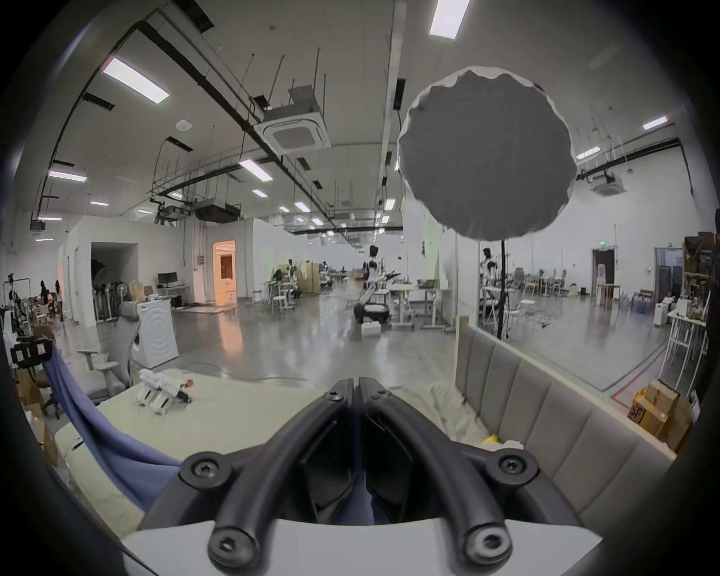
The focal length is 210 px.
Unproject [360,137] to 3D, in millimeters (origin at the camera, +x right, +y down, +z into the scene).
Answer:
(10, -4579, 5426)

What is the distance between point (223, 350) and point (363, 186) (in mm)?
7518

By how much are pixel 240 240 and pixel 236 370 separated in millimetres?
5898

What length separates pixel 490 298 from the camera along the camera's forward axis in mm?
4002

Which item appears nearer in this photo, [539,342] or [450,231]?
[539,342]

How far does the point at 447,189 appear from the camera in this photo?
89.2cm

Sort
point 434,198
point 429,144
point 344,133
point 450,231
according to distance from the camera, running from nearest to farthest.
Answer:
point 429,144 → point 434,198 → point 450,231 → point 344,133

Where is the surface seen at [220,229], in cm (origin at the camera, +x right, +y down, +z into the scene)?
(-507.8, -215.3, 650.4)

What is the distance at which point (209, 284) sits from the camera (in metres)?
6.616

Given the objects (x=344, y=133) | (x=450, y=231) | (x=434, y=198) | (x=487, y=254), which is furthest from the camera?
(x=344, y=133)

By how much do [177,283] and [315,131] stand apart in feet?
23.321

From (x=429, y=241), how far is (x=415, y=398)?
370.4 centimetres

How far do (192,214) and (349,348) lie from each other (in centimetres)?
759.6

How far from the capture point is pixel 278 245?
287.70 inches

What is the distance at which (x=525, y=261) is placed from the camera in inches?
302.22

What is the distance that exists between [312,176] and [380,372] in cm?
790.6

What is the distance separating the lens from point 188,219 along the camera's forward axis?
5893mm

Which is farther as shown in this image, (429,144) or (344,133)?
(344,133)

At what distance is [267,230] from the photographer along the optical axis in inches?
275.93

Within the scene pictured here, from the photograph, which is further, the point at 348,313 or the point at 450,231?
the point at 348,313

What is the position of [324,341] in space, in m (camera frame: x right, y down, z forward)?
(-0.558, 0.843, 3.274)

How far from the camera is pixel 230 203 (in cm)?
653.4

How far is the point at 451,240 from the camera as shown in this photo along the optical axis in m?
3.491
